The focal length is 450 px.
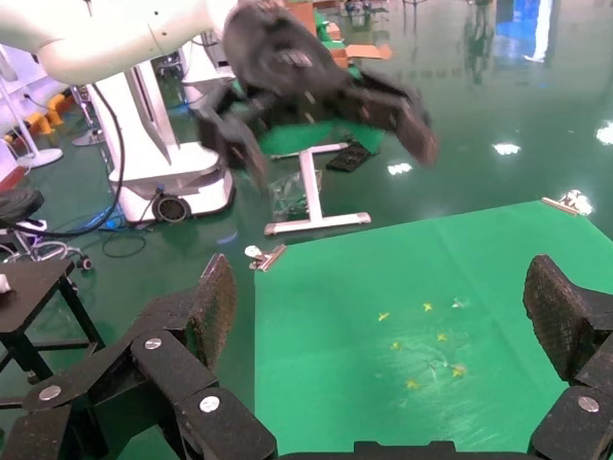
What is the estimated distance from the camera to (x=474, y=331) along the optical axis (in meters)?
0.592

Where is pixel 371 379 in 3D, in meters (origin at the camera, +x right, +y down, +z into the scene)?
(0.082, 0.185, 0.547)

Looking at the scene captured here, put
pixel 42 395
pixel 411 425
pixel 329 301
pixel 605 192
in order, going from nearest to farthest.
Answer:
pixel 42 395, pixel 411 425, pixel 329 301, pixel 605 192

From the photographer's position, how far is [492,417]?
481 mm

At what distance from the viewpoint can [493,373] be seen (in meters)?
0.531

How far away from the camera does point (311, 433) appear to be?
1.622 feet

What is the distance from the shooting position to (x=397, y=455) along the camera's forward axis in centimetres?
6.8

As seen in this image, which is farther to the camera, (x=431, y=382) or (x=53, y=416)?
(x=431, y=382)

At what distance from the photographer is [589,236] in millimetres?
733

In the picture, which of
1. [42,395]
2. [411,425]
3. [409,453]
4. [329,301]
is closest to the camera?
[409,453]

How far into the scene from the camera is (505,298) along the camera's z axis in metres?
0.638

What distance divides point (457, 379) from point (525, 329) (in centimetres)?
13.2

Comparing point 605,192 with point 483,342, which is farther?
point 605,192

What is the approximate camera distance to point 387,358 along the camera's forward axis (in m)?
0.571

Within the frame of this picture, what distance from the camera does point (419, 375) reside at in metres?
0.542

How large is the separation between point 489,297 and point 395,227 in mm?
242

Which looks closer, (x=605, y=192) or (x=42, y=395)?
(x=42, y=395)

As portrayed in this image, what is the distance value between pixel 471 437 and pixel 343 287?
30.0cm

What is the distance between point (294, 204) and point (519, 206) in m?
0.463

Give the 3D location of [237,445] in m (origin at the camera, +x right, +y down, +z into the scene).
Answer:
(-0.011, 0.036, 0.075)

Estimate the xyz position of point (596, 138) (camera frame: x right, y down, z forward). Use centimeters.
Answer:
(78.9, -25.1, 115.4)

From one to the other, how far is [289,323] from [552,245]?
0.467 meters

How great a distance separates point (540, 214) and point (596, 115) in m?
0.715
